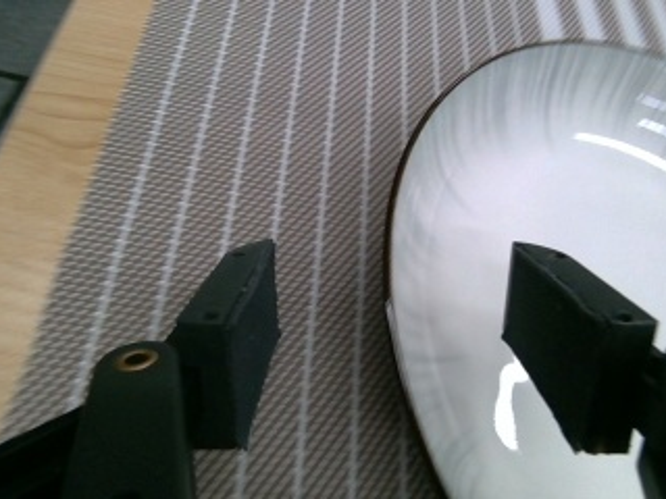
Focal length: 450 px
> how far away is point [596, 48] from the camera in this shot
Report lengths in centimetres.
14.1 cm
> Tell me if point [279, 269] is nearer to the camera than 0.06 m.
no
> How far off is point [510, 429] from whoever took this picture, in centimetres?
11.5 cm
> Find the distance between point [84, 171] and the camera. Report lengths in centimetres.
12.4 cm
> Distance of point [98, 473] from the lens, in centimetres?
4.7 cm
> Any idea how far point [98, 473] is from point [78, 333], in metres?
0.071 m
